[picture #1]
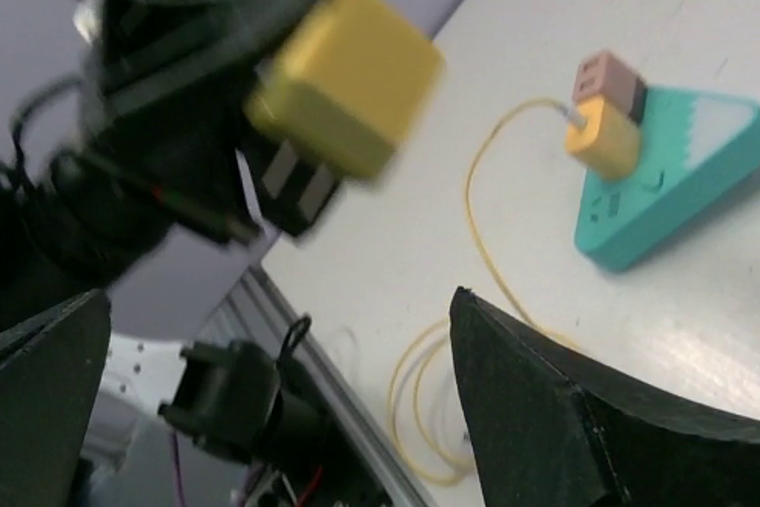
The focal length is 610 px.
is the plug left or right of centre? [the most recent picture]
right
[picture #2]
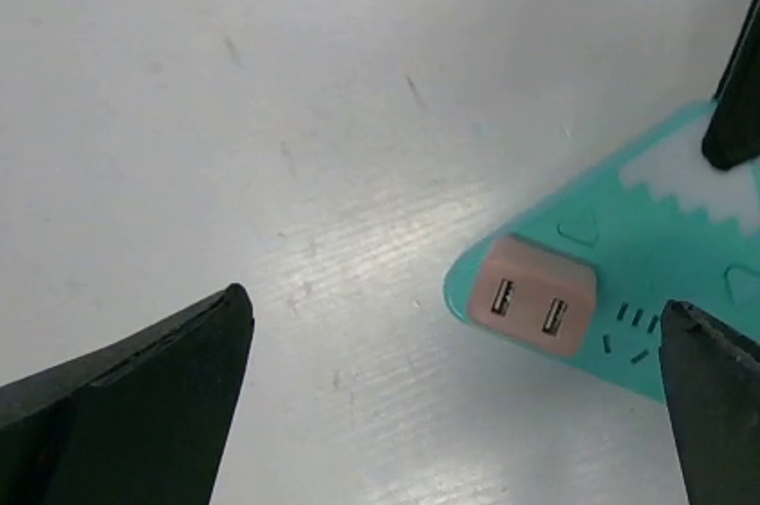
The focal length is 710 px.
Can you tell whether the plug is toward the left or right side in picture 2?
right
